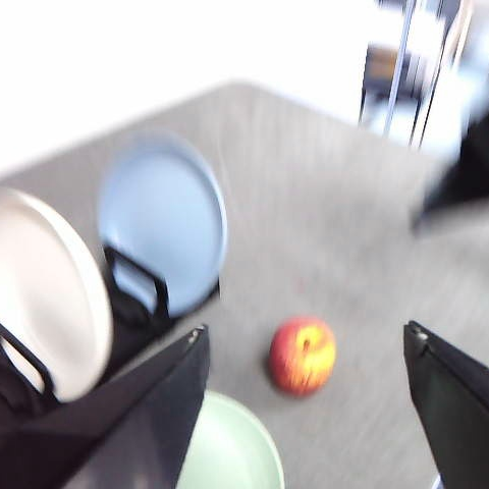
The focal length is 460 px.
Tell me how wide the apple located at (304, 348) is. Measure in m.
0.071 meters.
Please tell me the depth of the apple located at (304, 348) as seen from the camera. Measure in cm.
49.0 centimeters.
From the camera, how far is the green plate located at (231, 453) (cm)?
45.0 centimeters.
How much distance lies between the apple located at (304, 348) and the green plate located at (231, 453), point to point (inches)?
4.8 inches.
